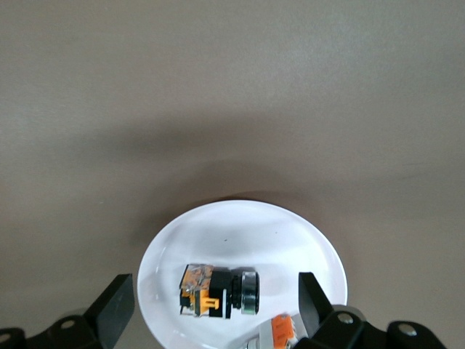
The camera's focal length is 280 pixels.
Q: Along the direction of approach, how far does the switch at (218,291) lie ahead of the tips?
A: About 0.065 m
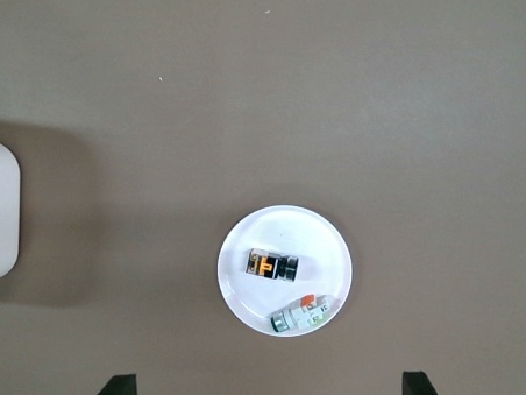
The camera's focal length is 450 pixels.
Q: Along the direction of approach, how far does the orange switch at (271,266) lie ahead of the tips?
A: About 0.438 m
